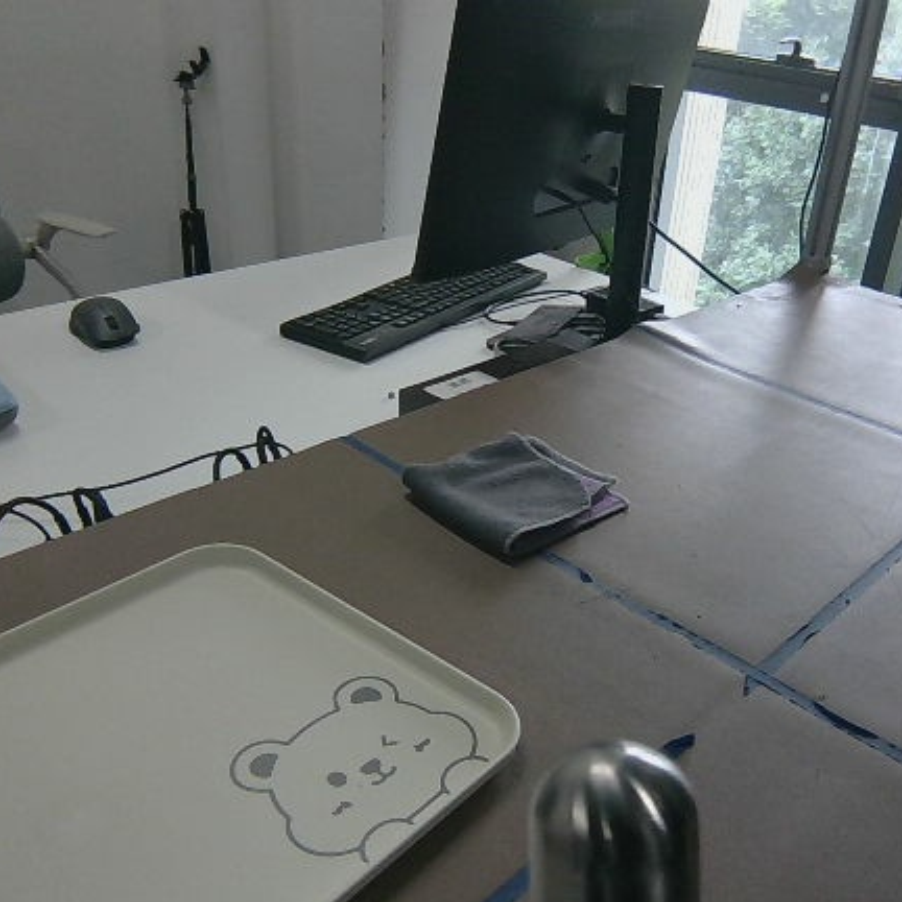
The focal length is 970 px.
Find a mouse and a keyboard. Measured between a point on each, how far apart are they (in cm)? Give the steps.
Mouse: pixel (101, 320), depth ~ 117.5 cm
Keyboard: pixel (410, 305), depth ~ 131.7 cm
Offset in the image plane ~ 35.7 cm
Depth offset = 131.7 - 117.5 = 14.2 cm
Total distance = sqrt(offset in the image plane**2 + depth offset**2) = sqrt(35.7**2 + 14.2**2) = 38.4 cm
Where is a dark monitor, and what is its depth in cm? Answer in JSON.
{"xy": [550, 105], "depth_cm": 105.5}
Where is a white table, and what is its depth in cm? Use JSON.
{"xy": [191, 387], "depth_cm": 108.8}
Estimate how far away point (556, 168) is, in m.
1.135
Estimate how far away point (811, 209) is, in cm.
128.5
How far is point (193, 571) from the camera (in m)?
0.619
